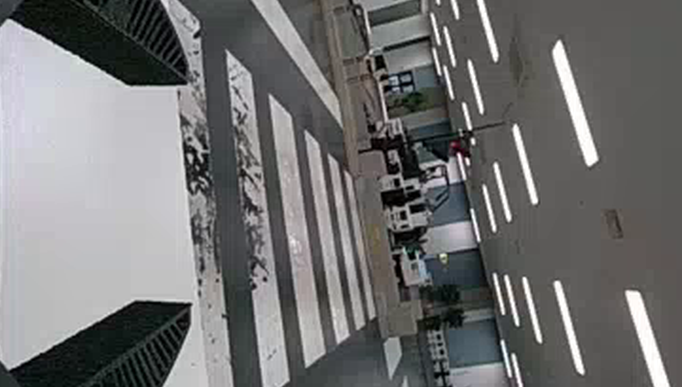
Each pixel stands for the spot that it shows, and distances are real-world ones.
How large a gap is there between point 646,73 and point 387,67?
1231.8 centimetres

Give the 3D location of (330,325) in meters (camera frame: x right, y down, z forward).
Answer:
(-0.099, 1.234, 3.855)

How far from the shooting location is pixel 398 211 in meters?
9.149

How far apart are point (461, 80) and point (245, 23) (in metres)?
8.304

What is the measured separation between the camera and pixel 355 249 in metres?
5.747

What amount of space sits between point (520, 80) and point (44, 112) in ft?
20.127

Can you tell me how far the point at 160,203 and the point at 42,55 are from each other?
0.760ft

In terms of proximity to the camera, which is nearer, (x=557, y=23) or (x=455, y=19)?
(x=557, y=23)

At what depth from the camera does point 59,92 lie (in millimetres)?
462

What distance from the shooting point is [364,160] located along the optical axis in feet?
22.532

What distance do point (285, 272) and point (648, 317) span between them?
3.012 meters

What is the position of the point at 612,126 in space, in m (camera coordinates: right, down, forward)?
(2.220, -0.551, 3.331)

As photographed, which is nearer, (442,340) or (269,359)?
(269,359)

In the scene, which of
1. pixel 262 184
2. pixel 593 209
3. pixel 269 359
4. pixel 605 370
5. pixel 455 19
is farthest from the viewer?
pixel 455 19

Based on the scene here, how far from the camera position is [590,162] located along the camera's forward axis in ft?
12.587

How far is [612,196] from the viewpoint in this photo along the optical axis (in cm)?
358.6

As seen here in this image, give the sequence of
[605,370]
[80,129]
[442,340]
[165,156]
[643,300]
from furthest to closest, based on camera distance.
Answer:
[442,340] → [605,370] → [643,300] → [165,156] → [80,129]

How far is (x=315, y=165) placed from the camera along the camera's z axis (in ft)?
14.913

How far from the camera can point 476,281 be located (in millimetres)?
13550

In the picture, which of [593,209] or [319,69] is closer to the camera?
[593,209]

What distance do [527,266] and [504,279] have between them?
303.5 centimetres

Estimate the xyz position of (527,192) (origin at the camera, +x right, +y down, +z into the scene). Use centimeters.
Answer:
(295.0, -1.5, 648.8)

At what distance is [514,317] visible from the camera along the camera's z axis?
989.0 centimetres
